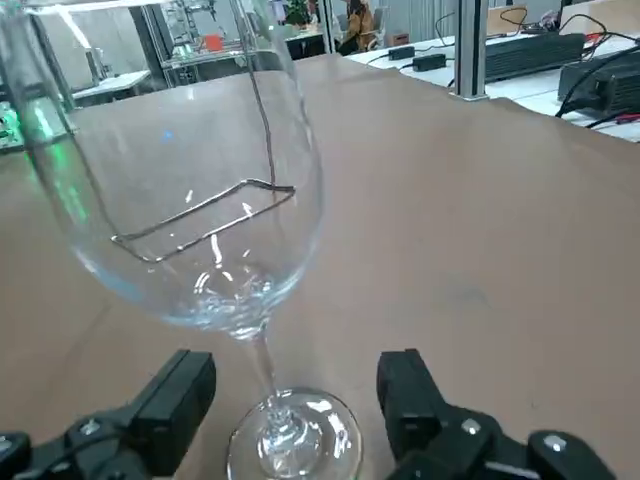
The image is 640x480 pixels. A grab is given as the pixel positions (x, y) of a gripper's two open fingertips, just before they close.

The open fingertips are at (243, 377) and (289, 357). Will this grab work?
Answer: Yes

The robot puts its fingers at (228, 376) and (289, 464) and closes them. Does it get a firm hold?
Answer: No

